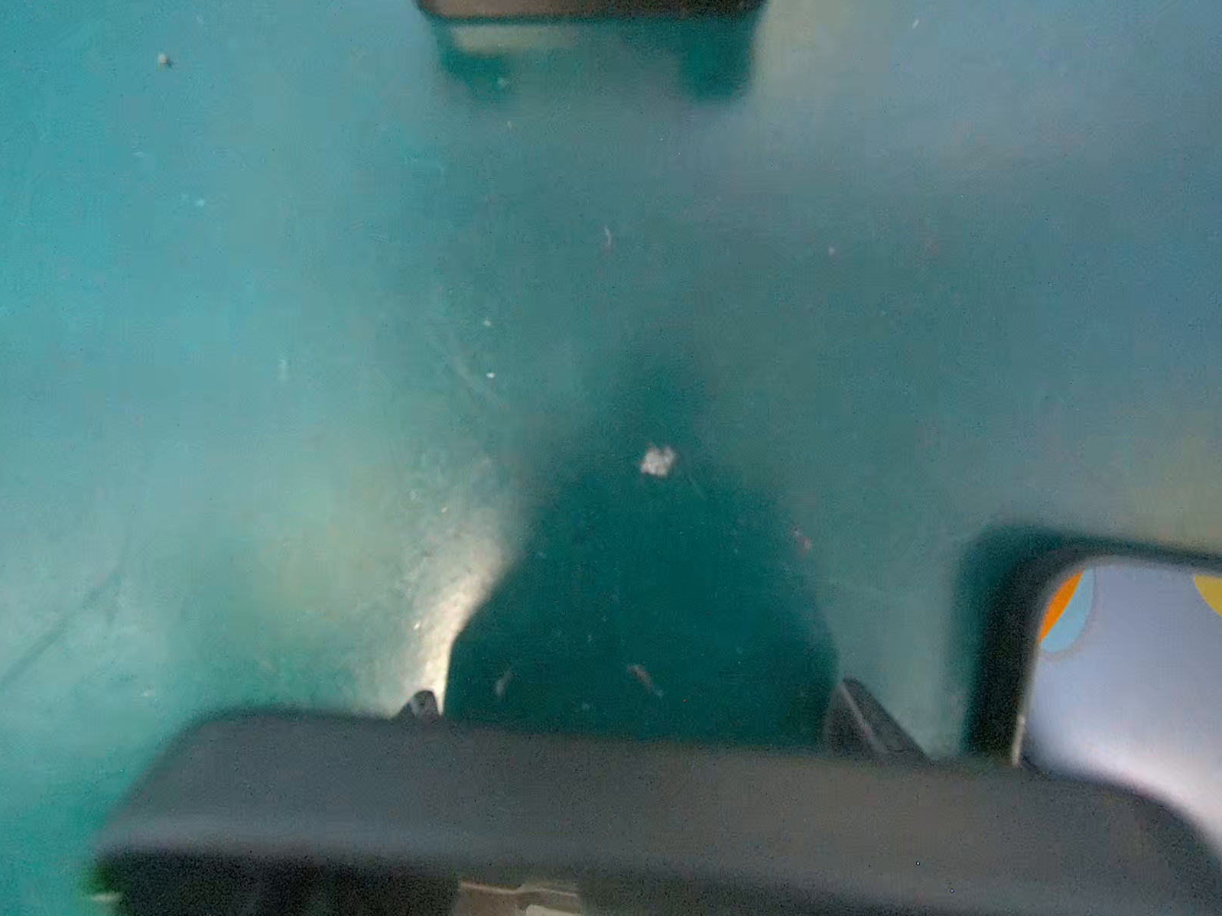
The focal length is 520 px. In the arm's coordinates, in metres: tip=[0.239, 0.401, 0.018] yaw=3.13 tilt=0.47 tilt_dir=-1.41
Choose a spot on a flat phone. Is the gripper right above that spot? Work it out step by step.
Flat phone: at (1187, 715)
Where the gripper would land: (619, 698)
Offset right in the image: about 0.101 m
Offset up in the image: about 0.001 m
Image right, in the arm's axes = (cos(yaw), sin(yaw)) = (cos(3.13), sin(3.13)) = (-1.000, 0.012)
Image up, in the arm's axes = (-sin(yaw), cos(yaw)) = (-0.012, -1.000)
Move = offset right * image right + offset up * image up = 0.101 * (-1.000, 0.012) + 0.001 * (-0.012, -1.000) = (-0.101, 0.000) m
New position = tip + move = (0.239, 0.401) + (-0.101, 0.000) = (0.138, 0.401) m
Distance to move = sqrt((-0.101)^2 + 0.000^2) = 0.101 m
Lined up (within 0.02 m)? 0.101 >= 0.02, so no
